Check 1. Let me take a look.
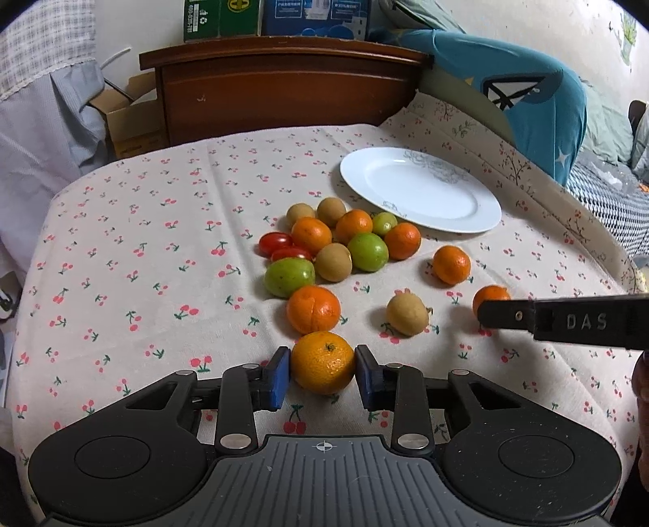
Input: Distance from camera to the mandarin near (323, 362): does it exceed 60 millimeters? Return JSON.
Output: {"result": true}
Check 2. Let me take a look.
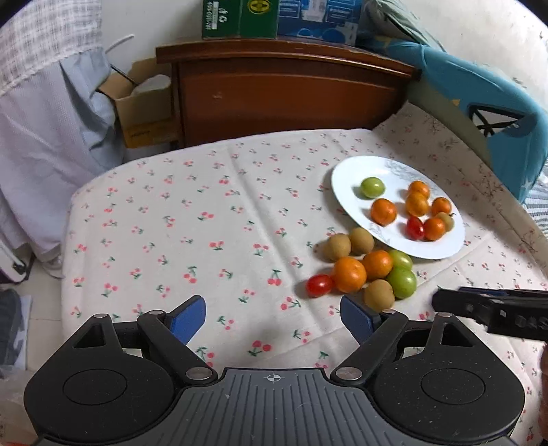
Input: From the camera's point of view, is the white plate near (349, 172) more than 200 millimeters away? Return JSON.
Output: {"result": true}
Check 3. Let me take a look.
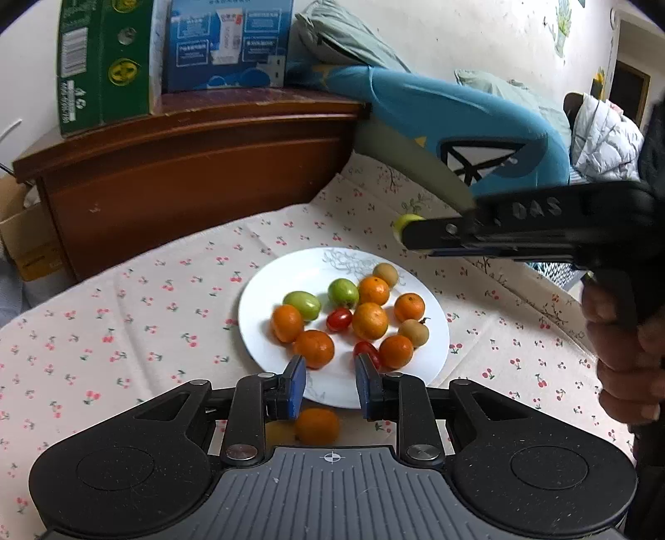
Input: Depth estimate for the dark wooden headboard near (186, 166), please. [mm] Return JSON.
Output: {"result_mm": 335}
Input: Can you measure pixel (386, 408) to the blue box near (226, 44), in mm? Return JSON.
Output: {"result_mm": 620}
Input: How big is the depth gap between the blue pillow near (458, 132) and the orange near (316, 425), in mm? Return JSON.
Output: {"result_mm": 113}
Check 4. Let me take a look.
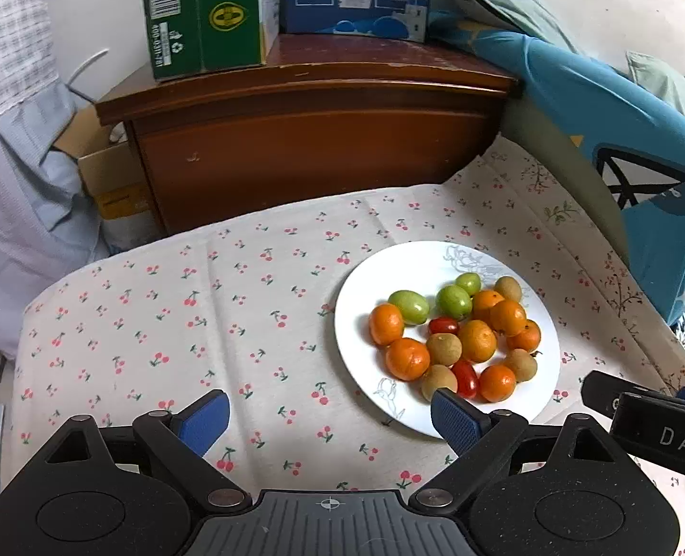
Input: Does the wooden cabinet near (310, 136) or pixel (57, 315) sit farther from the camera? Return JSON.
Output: {"result": "wooden cabinet near (310, 136)"}
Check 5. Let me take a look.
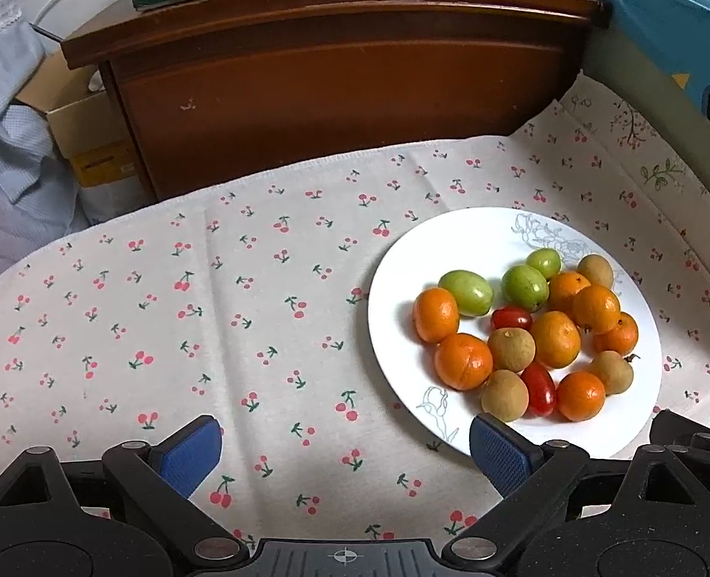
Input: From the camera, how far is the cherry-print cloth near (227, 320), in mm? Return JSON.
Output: {"result_mm": 281}
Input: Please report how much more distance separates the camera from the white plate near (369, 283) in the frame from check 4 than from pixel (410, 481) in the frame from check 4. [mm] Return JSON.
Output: {"result_mm": 106}
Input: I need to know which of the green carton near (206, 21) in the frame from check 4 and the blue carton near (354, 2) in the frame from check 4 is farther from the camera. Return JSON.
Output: {"result": "blue carton"}
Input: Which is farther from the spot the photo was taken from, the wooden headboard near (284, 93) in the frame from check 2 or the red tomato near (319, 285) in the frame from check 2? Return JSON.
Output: {"result": "wooden headboard"}
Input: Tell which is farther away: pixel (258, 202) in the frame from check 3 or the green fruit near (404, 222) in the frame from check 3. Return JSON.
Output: {"result": "pixel (258, 202) in the frame from check 3"}
